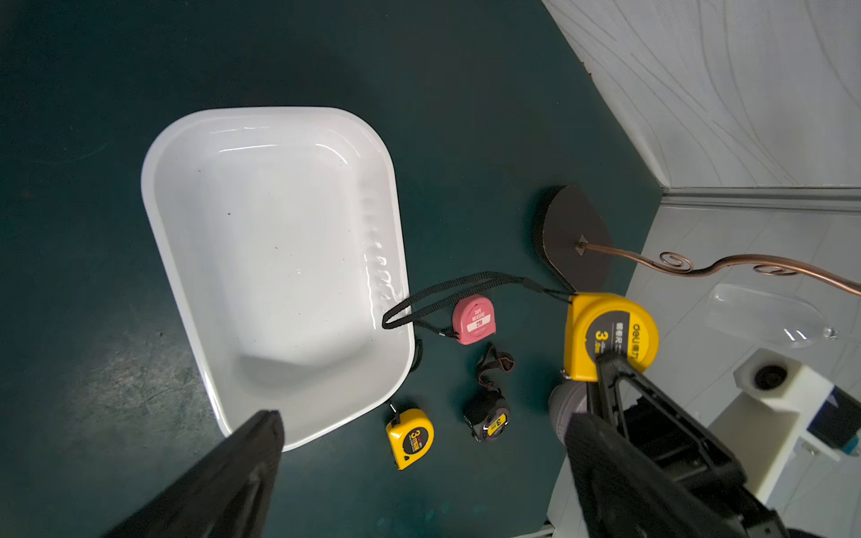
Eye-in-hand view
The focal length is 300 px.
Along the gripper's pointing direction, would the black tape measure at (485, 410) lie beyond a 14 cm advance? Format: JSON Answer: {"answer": true}
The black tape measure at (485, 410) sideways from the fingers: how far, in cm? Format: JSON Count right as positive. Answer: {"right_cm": 8.3}
